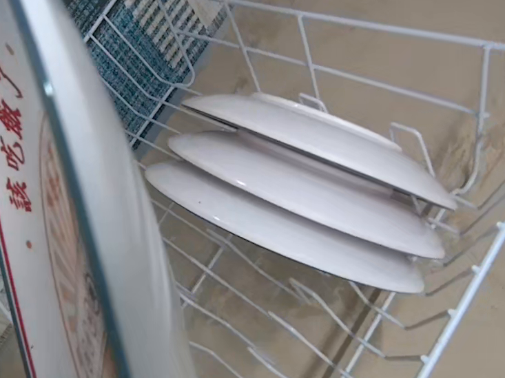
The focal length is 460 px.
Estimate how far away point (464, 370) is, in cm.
31.7
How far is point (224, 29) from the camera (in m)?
0.601
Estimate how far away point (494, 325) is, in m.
0.321
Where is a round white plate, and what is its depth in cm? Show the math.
Location: (273, 172)
Opposite edges: (182, 135), (441, 242)
Size in pixels = √((441 - 182)² + (242 - 135)²) = 280 px
Real size ≈ 16.2 cm
Distance = focal length × real size / size in pixels = 460 × 16.2 / 280 = 26.6 cm
